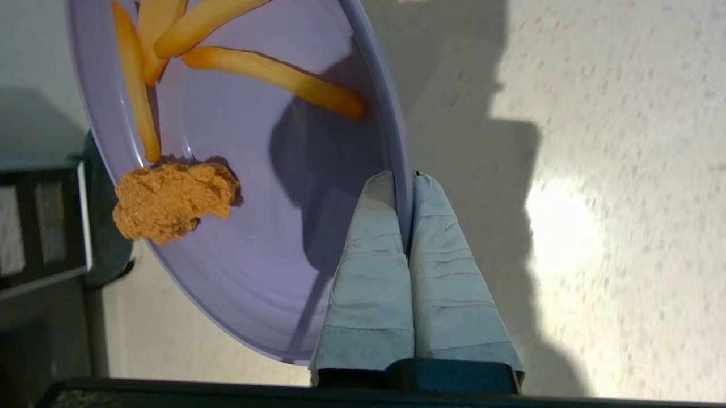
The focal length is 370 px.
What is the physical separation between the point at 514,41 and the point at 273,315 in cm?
21.5

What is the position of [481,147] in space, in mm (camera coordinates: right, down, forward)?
(78, -37, 239)

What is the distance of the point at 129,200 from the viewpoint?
0.632ft

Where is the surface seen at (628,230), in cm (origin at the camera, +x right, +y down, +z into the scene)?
(16.0, 1.7, 21.8)

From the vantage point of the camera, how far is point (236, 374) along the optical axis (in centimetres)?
33.7

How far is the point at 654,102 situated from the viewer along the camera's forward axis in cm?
20.5

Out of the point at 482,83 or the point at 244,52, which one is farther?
the point at 482,83

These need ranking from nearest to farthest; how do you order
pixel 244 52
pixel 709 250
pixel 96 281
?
pixel 244 52
pixel 709 250
pixel 96 281

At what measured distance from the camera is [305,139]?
6.66 inches

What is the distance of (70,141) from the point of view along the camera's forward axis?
0.365m

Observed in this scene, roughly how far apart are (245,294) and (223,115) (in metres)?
0.097

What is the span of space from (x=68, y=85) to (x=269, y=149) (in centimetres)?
31.0

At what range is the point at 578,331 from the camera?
23.5 cm

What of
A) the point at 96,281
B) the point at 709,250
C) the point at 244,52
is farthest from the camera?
the point at 96,281

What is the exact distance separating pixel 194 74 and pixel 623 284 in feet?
0.907

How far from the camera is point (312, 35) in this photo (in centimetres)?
14.3

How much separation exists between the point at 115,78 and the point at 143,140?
36 mm

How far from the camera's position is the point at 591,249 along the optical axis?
0.742ft

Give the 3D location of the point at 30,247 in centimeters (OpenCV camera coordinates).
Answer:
(-27.1, 3.6, 29.6)

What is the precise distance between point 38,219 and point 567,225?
1.322 feet

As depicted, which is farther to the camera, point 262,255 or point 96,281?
point 96,281

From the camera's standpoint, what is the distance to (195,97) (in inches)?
7.66
